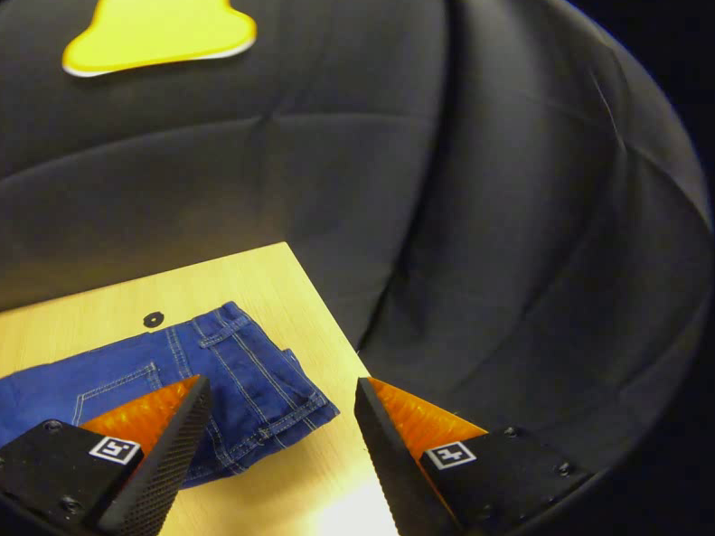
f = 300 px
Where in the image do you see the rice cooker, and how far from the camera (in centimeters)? I can't find the rice cooker in this picture.
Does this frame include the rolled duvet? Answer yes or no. No
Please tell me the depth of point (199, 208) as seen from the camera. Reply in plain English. Relative to the camera, point (199, 208) sits at a depth of 27.4cm.
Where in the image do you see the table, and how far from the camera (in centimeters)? (244, 292), 31.0cm
